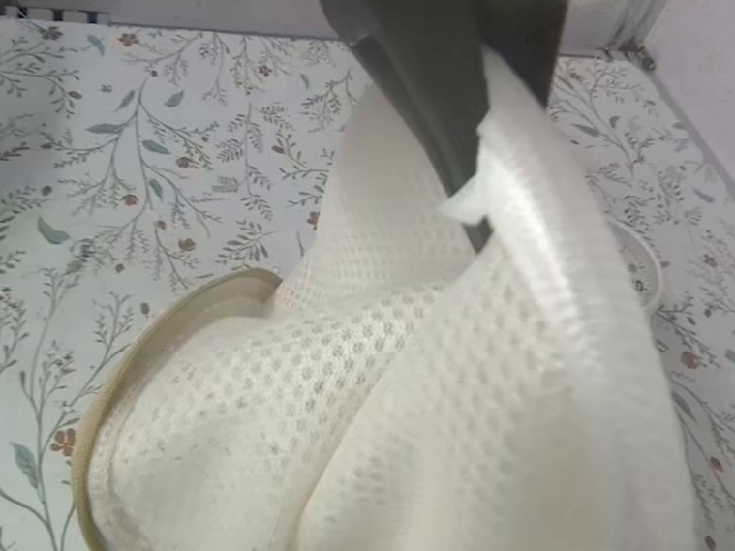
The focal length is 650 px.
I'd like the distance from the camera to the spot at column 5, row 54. 56 cm
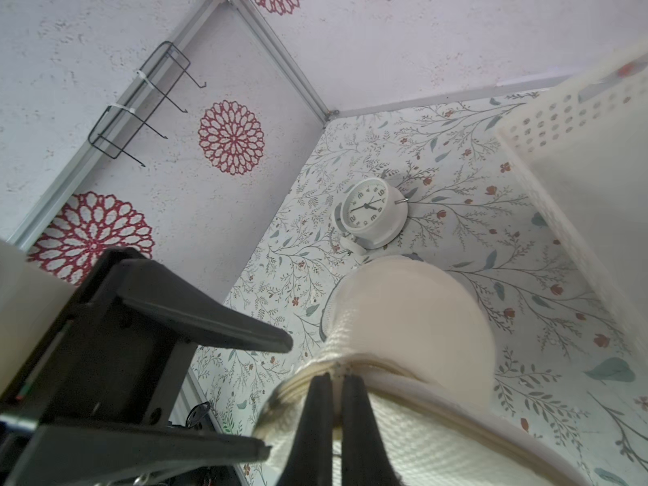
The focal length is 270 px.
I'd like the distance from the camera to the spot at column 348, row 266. 49 cm
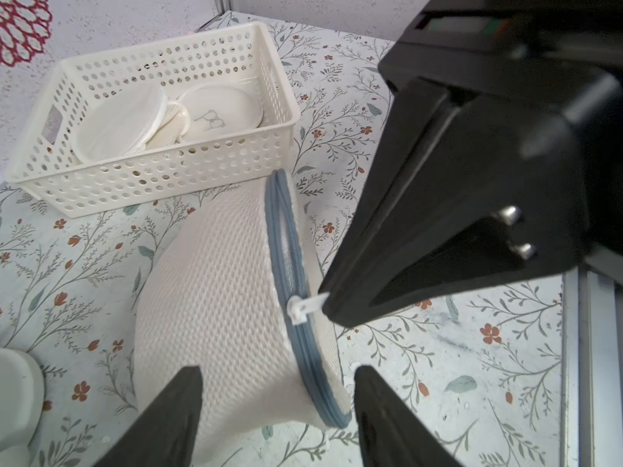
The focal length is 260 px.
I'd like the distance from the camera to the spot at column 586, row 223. 8 cm
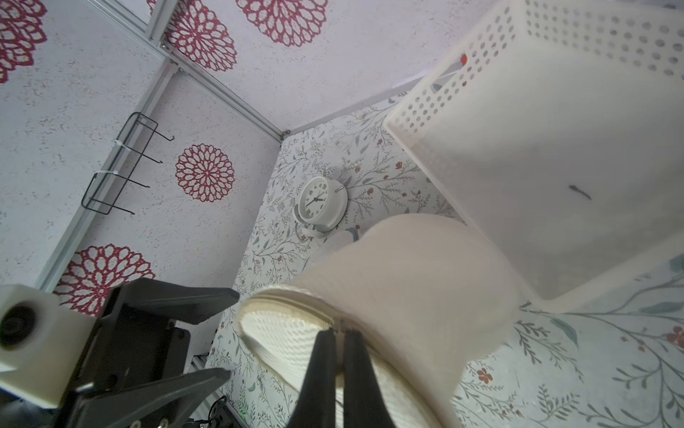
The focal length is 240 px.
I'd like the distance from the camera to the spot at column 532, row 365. 25 cm
